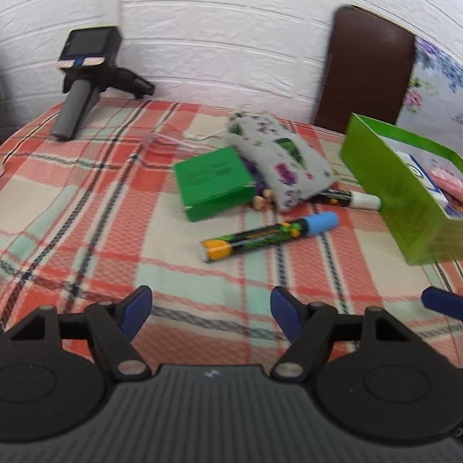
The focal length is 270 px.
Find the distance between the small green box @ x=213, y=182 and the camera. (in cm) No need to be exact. 21 centimeters
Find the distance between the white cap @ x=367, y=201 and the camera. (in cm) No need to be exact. 25 centimeters
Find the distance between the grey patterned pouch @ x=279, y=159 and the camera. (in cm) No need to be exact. 24 centimeters
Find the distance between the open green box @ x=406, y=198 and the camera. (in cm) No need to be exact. 21 centimeters
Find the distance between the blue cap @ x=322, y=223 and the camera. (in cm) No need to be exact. 22 centimeters
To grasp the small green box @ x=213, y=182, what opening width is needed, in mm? 60 millimeters
